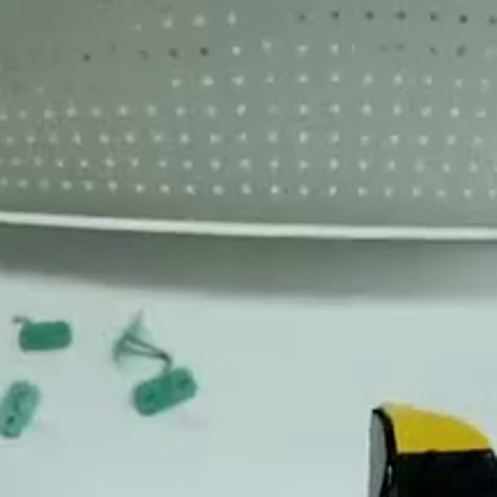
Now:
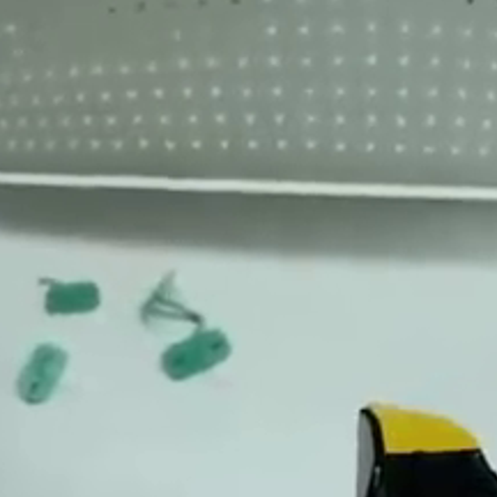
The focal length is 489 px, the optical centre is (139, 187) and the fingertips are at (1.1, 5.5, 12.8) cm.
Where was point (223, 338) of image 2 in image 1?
[190, 377]
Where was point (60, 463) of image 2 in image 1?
[38, 496]
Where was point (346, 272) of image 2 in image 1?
[309, 312]
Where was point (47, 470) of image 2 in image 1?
out of view
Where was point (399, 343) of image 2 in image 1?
[362, 379]
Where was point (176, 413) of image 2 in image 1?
[147, 448]
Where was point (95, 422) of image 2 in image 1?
[70, 457]
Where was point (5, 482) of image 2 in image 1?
out of view
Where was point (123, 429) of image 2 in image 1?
[97, 463]
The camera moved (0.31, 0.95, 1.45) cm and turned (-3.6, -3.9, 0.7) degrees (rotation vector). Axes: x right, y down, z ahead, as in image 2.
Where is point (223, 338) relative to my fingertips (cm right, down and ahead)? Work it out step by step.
In image 1: (190, 377)
Lens distortion: too large to triangulate
Depth by eye ≈ 31.3 cm
Right of the camera ≈ 5.6 cm
Down from the camera ≈ 10.2 cm
Offset = (right, down, depth) - fingertips = (5.6, 10.2, 31.3) - (1.1, 5.5, 12.8) = (4.5, 4.7, 18.5) cm
Would closing now pinch that exact spot? no
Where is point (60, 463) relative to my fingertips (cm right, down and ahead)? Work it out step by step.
In image 1: (38, 496)
Lens distortion: too large to triangulate
Depth by eye ≈ 26.1 cm
Right of the camera ≈ -4.8 cm
Down from the camera ≈ 16.9 cm
Offset = (right, down, depth) - fingertips = (-4.8, 16.9, 26.1) - (1.1, 5.5, 12.8) = (-5.9, 11.4, 13.3) cm
Would closing now pinch that exact spot? no
